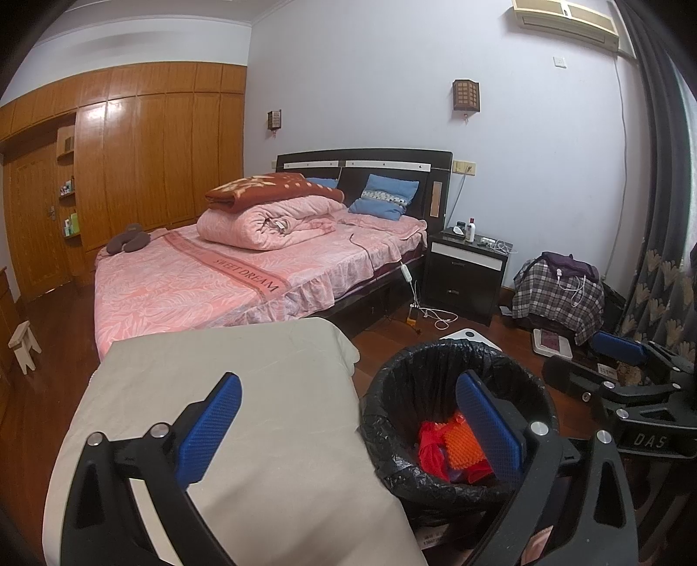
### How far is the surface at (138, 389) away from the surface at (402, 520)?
About 48.7 centimeters

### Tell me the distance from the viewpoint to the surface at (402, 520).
About 23.3 centimeters

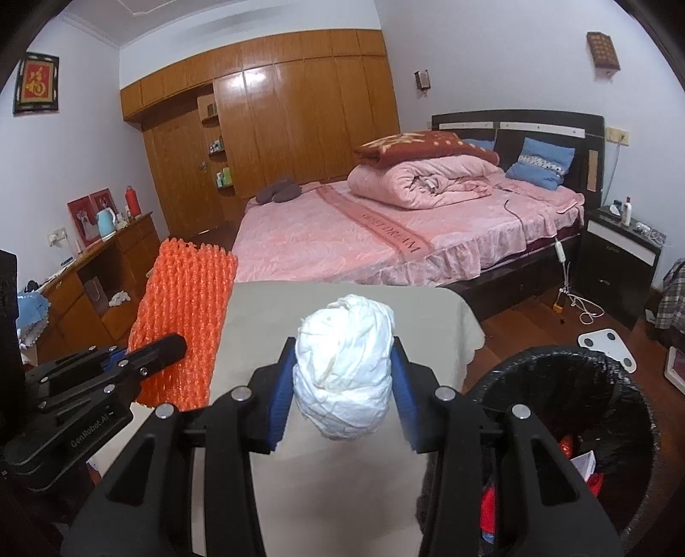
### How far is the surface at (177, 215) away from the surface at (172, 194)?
About 33.9 centimeters

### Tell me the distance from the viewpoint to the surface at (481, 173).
About 115.8 centimeters

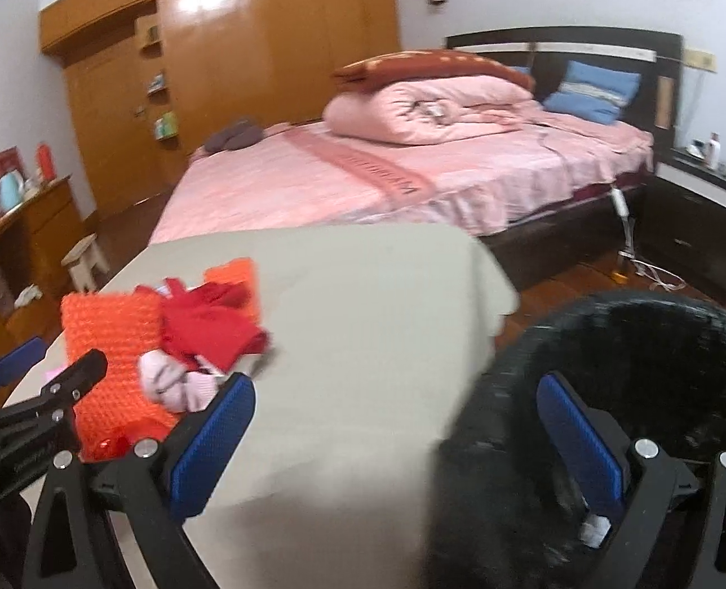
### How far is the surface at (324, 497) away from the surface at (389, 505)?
About 4.0 centimeters

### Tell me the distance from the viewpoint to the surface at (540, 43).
About 141.5 centimeters

